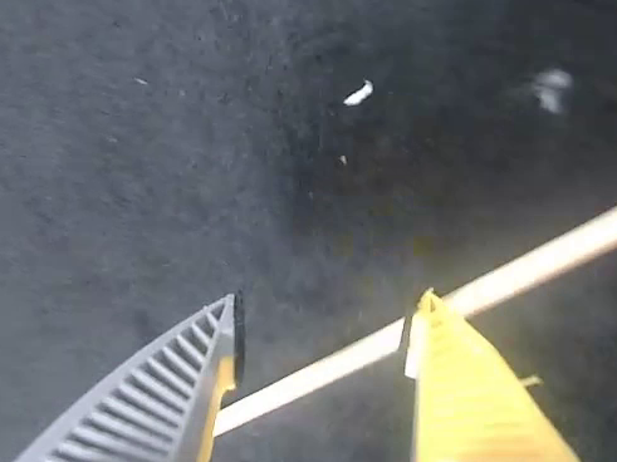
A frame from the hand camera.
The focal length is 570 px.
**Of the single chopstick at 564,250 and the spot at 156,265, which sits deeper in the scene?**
The spot at 156,265 sits farther back.

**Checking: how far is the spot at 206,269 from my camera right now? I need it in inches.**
Somewhere near 6.2 inches.

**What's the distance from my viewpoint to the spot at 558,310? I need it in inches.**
Roughly 5.5 inches.

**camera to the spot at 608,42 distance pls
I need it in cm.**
Depth: 12.2 centimeters.

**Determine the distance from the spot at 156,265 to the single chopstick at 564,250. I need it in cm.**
approx 10.7 centimeters

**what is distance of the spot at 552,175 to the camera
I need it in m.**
0.133 meters or so.

